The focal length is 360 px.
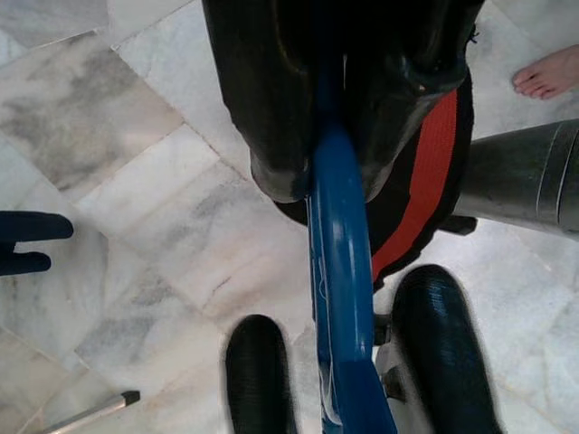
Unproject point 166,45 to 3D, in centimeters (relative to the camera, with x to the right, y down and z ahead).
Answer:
(-27.4, -38.9, 79.6)

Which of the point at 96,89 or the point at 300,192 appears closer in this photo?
the point at 300,192

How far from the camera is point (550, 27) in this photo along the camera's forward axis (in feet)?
2.619

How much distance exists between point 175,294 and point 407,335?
0.768 meters

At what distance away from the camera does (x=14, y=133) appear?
80.4 centimetres

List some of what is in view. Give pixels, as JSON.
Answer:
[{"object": "black bag", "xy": [381, 108]}]

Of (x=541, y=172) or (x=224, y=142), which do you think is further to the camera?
(x=224, y=142)

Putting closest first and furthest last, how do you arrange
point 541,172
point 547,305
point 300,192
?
1. point 300,192
2. point 541,172
3. point 547,305

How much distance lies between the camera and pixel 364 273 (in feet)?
0.232

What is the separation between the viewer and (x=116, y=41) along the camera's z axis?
799 mm

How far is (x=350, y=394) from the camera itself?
0.069 metres

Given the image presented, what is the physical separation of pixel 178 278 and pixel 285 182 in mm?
762

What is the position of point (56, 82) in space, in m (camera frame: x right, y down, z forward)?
(-0.524, -0.310, 0.801)

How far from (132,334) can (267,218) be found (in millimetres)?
396

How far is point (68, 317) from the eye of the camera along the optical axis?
799 millimetres

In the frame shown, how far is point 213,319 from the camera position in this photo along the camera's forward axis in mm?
785

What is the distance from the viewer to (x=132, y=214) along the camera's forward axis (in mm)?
794

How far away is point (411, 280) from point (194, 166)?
753 mm
